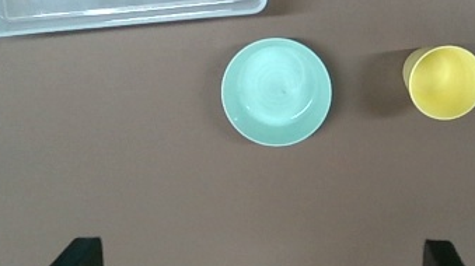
**Question:** Quick one: the bowl seen at column 276, row 93 narrower than 7 cm? True or false?
**Answer:** False.

**Question:** Please say whether the bowl seen at column 276, row 93 appears left or right of the cup in the photo.
**Answer:** left

